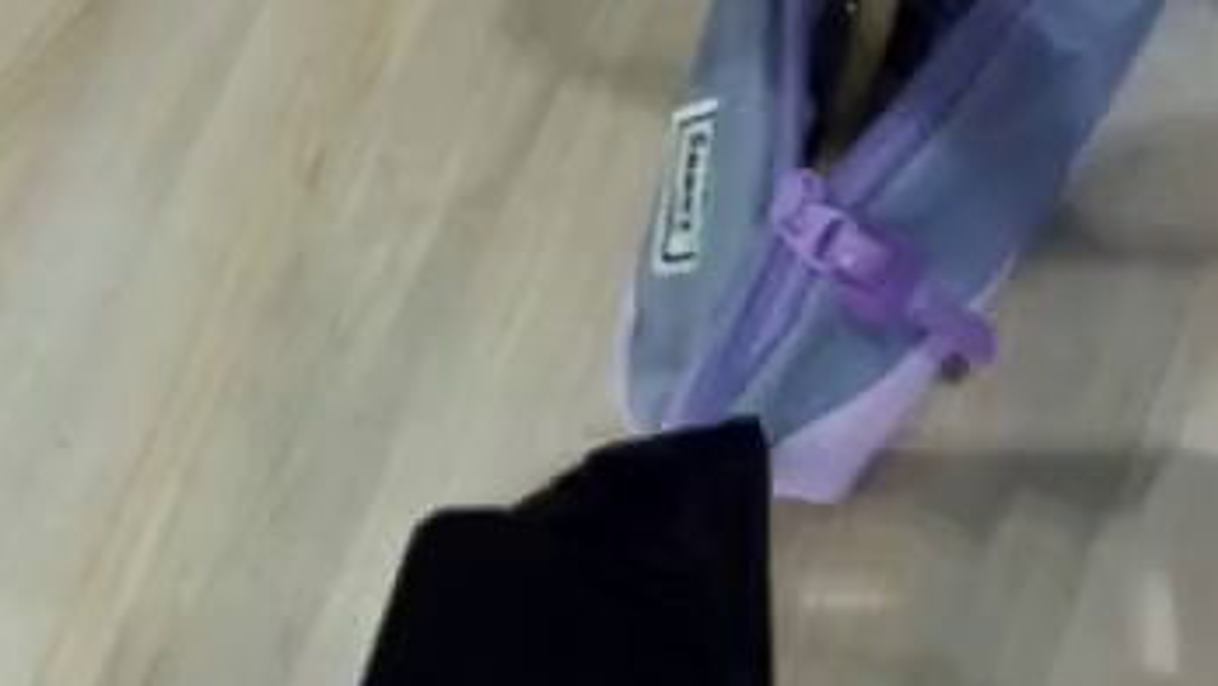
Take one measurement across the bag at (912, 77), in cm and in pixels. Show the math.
True size: about 8.7 cm
Opposite edges: (708, 21), (1093, 127)
Apparent size = sqrt((1093 - 708)^2 + (127 - 21)^2) = 399 px
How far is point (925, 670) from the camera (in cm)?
32.4
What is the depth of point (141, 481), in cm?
34.9
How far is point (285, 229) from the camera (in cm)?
35.7
